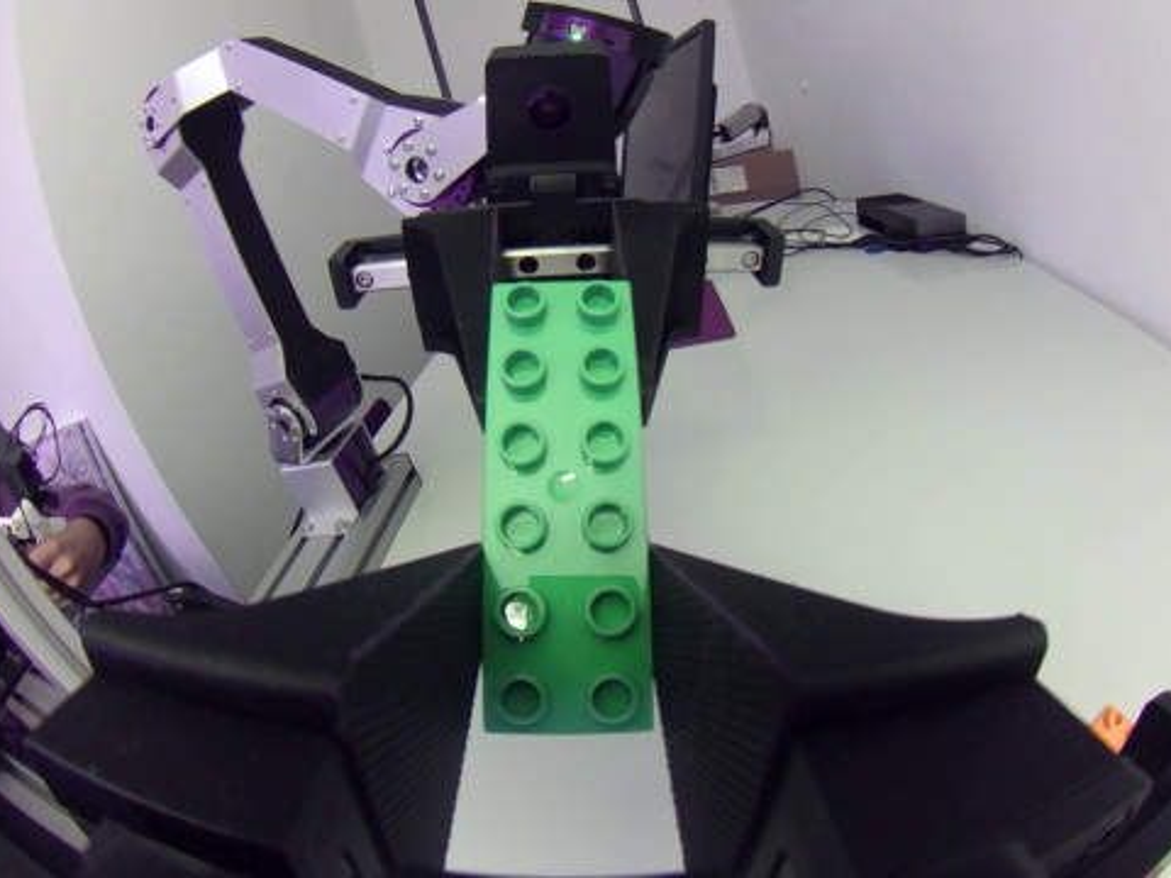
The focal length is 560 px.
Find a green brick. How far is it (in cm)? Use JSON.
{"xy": [564, 528], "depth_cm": 10.8}
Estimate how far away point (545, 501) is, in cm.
11.0
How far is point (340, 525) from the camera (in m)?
0.421
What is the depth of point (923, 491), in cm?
34.4
